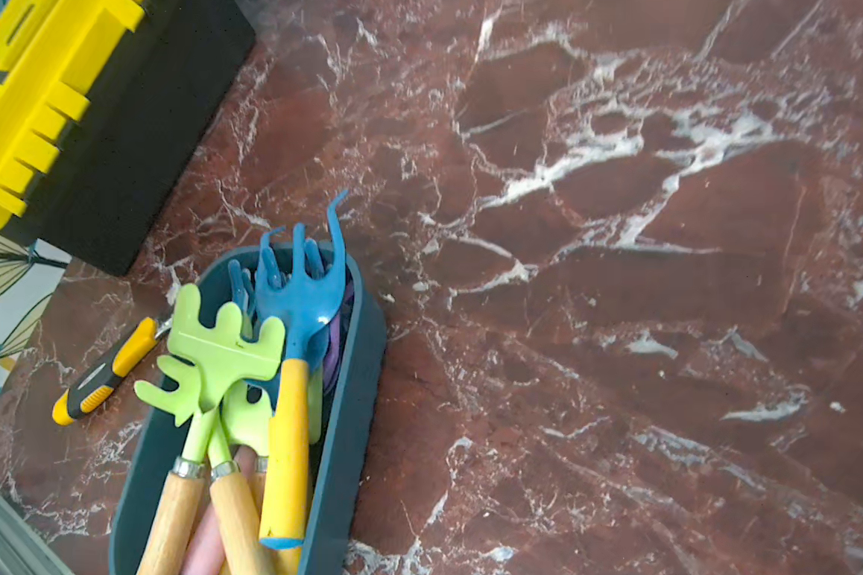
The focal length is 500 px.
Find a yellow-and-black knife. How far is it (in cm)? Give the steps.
Pixel: (117, 362)
Edge pixels: (57, 422), (158, 326)
Span in pixels = √((158 − 57)² + (422 − 326)²) = 139 px
Real span ≈ 13.5 cm
Distance from the camera = focal length × real span ÷ span in pixels = 500 × 13.5 ÷ 139 = 48.6 cm
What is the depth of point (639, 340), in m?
0.30
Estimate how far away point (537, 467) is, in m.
0.30
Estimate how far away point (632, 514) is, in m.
0.27
